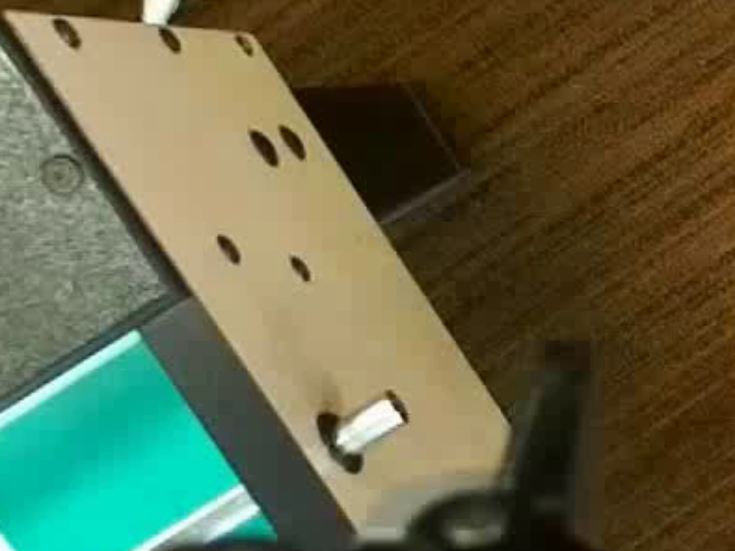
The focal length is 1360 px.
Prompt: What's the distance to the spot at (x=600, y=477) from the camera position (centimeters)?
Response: approximately 139 centimeters

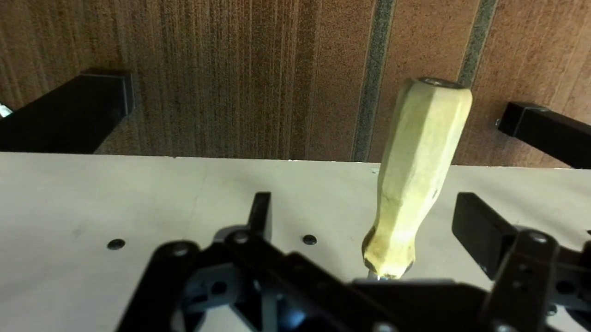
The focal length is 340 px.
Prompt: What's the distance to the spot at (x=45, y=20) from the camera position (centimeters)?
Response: approximately 84 centimeters

